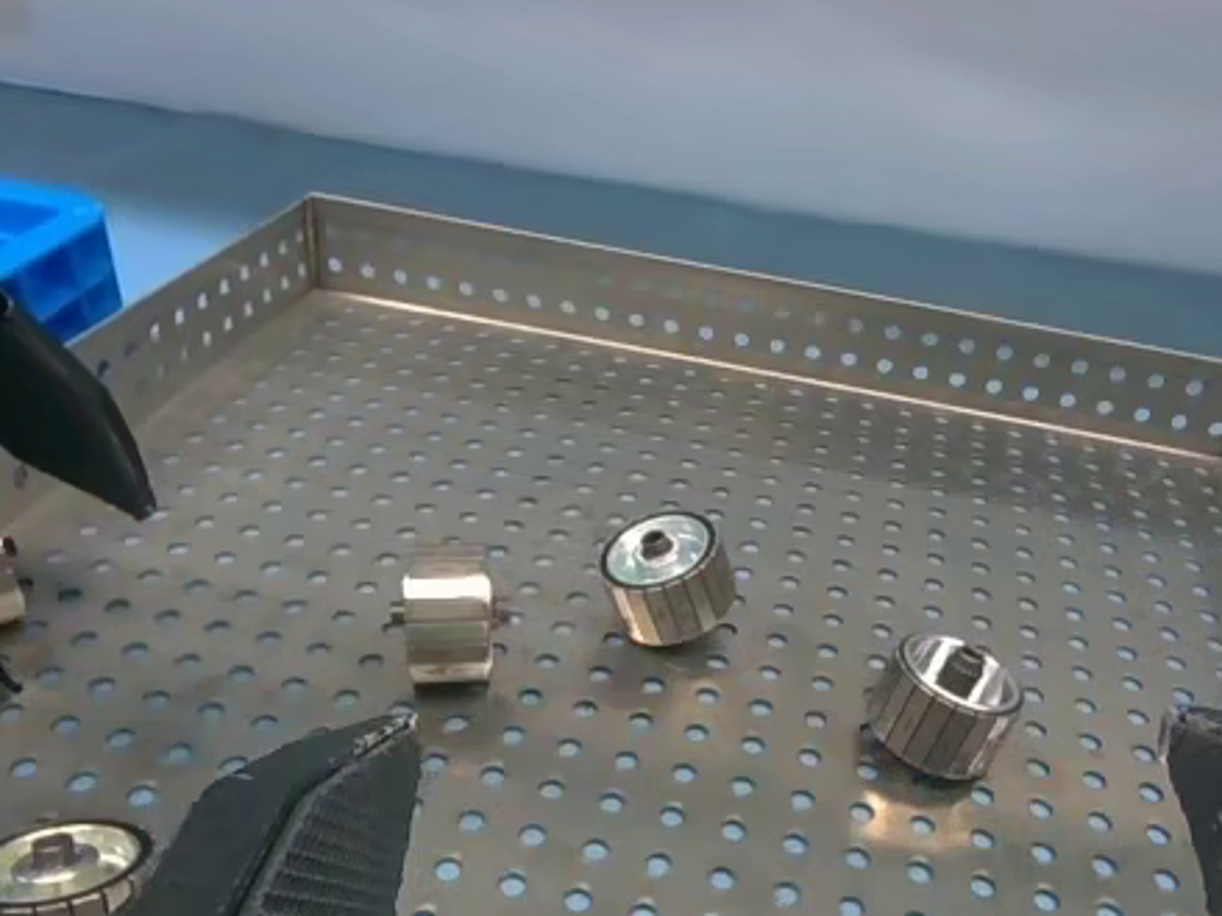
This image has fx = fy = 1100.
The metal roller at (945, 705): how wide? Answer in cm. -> Around 3.3 centimeters across.
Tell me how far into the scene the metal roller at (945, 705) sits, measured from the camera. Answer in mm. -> I'd say 266 millimeters.
